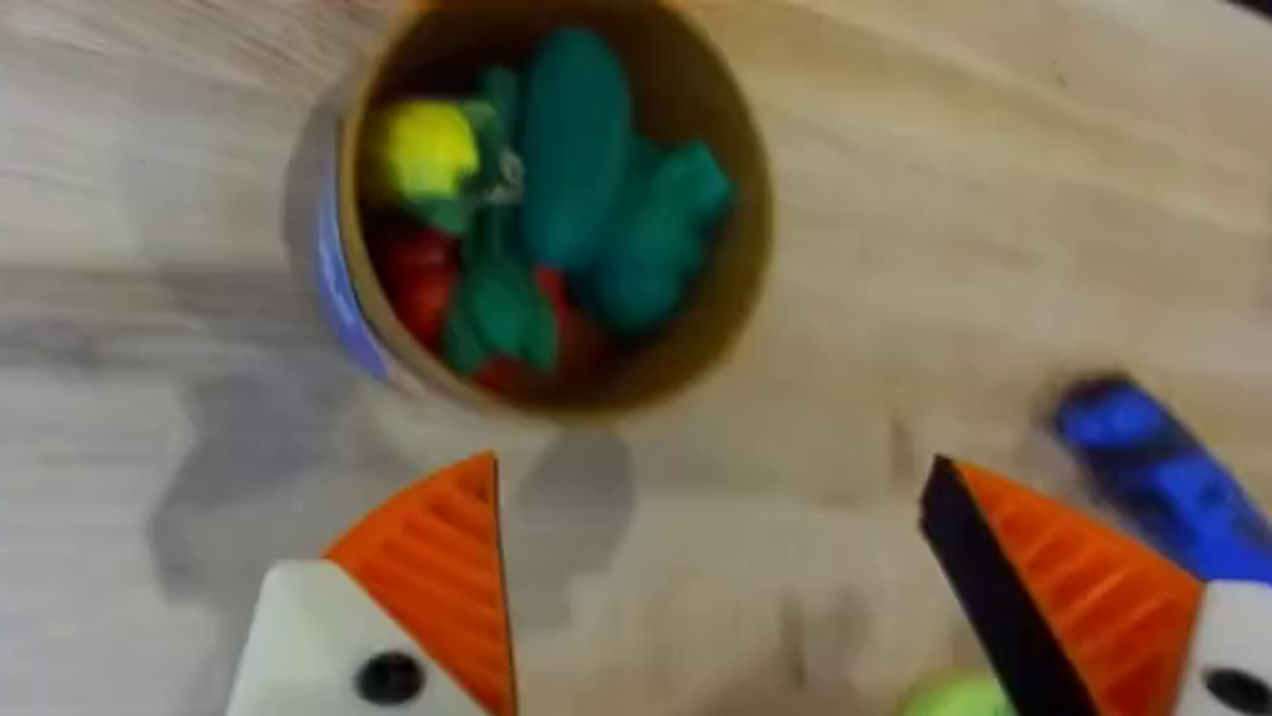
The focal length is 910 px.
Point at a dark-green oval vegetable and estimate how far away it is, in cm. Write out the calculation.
Location: (579, 113)
Edges: (522, 153), (634, 153)
Span in the image = 634 - 522 = 112 px
Actual span ~ 3.4 cm
Distance = focal length * actual span / span in the image = 910 * 3.4 / 112 = 27.6 cm
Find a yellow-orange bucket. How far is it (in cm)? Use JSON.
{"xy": [365, 275], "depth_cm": 23.9}
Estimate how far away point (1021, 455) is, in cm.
48.1
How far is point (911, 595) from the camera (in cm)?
45.3
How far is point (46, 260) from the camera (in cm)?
29.7
